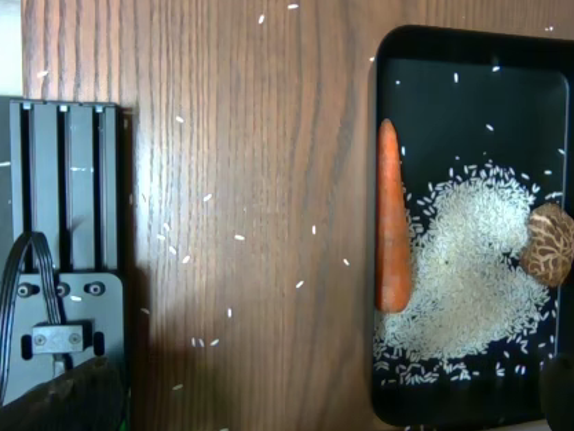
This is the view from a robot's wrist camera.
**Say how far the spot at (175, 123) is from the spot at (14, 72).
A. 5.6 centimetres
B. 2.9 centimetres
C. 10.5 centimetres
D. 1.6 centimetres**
C

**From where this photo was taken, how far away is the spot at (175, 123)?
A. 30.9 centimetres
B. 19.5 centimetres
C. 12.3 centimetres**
A

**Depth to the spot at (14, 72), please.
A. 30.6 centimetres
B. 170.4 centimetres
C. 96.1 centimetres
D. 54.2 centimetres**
A

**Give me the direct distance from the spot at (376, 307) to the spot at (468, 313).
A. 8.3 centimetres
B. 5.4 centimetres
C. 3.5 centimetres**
A

